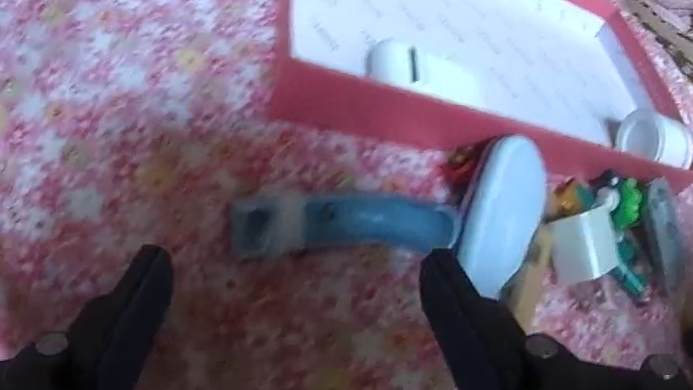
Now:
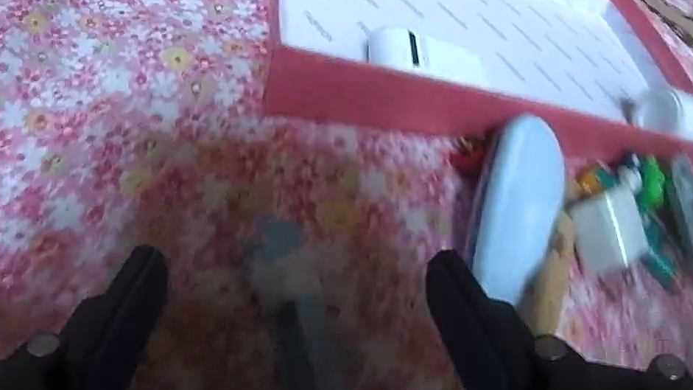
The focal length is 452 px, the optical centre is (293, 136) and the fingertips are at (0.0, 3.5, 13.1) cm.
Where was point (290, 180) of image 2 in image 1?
[293, 183]
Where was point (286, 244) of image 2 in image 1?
[288, 242]
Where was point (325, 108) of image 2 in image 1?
[328, 116]
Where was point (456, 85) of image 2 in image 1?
[450, 103]
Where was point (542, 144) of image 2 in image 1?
[527, 163]
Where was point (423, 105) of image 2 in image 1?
[418, 120]
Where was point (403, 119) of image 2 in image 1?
[399, 131]
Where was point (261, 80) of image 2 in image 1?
[269, 85]
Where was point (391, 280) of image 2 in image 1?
[381, 279]
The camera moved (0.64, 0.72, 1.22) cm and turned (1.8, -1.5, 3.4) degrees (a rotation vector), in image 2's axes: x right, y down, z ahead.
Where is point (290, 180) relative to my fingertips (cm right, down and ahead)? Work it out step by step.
Match in image 1: (293, 183)
Lens distortion: small
Without the rotation = (293, 183) rotated by (-1.8, 1.5, -3.4) degrees = (308, 197)
Parallax in x = 308 - 290 = 18 px
Pixels from centre = 308 - 293 = 15 px
Depth = (focal length · move right - pixels from centre · move ahead) / parallax = (452 · 0.64 - 15 · 1.22) / 18 = (289.28 - 18.3) / 18 = 270.98 / 18 = 15.1 cm
Right of the camera = (x - centre x) · depth / focal length = (290 - 293) · 15.1 / 452 = -0.1 cm
Down from the camera = (y - centre y) · depth / focal length = (180 - 136) · 15.1 / 452 = 1.5 cm
From the fingertips = (right, down, depth) - fingertips = (-0.1, 1.5, 15.1) - (0.0, 3.5, 13.1) = (-0.1, -2.0, 2.0) cm
Between the fingers? no
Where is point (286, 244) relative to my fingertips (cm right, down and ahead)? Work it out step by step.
Match in image 1: (288, 242)
Lens distortion: small
Without the rotation = (288, 242) rotated by (-1.8, 1.5, -3.4) degrees = (307, 257)
Parallax in x = 307 - 286 = 21 px
Pixels from centre = 307 - 293 = 14 px
Depth = (focal length · move right - pixels from centre · move ahead) / parallax = (452 · 0.64 - 14 · 1.22) / 21 = (289.28 - 17.08) / 21 = 272.2 / 21 = 13.0 cm
Right of the camera = (x - centre x) · depth / focal length = (286 - 293) · 13.0 / 452 = -0.2 cm
Down from the camera = (y - centre y) · depth / focal length = (244 - 136) · 13.0 / 452 = 3.1 cm
From the fingertips = (right, down, depth) - fingertips = (-0.2, 3.1, 13.0) - (0.0, 3.5, 13.1) = (-0.2, -0.4, -0.1) cm
Between the fingers? yes
